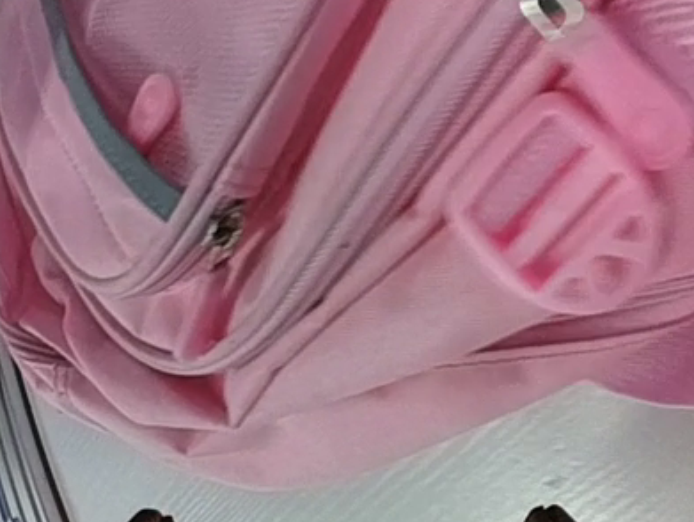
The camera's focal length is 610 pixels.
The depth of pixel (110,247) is 16cm.
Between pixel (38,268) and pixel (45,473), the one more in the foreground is pixel (38,268).
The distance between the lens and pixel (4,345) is 39cm.
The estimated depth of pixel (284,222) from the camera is 14cm.
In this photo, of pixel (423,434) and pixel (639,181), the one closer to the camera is pixel (639,181).
